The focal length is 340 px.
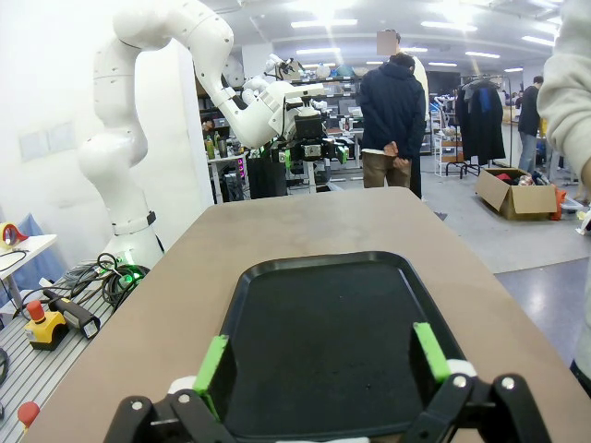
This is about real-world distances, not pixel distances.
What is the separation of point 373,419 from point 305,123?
1.725 feet

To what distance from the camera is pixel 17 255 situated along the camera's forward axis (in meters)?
0.856

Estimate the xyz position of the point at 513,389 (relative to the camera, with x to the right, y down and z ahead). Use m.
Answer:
(0.065, 0.046, 0.074)

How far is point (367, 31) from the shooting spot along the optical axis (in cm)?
461.0

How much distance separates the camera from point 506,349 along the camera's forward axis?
0.907ft

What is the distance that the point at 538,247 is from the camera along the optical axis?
2222mm

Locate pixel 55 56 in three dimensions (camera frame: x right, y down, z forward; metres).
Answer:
(-1.542, -1.158, 1.615)

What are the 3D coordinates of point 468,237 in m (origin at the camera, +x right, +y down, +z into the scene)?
(1.549, 0.047, 2.637)

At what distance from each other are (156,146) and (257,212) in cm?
124.5

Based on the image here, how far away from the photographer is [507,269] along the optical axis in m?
2.058

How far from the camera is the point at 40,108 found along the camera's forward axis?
5.688 ft

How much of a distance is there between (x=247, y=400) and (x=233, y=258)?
0.334 meters

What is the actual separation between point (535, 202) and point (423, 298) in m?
3.169

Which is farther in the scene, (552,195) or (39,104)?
(552,195)

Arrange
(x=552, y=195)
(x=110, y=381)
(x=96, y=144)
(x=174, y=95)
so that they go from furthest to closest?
(x=552, y=195), (x=174, y=95), (x=96, y=144), (x=110, y=381)

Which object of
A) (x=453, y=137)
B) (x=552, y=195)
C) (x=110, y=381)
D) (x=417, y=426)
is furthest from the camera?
(x=453, y=137)

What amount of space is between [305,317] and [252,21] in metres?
5.012

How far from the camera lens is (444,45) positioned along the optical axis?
4617 mm

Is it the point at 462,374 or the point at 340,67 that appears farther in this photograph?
the point at 340,67

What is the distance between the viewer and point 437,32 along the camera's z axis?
4.483 m

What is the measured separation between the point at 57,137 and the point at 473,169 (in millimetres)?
5101

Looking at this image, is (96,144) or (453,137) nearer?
(96,144)

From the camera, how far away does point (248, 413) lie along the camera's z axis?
268 millimetres
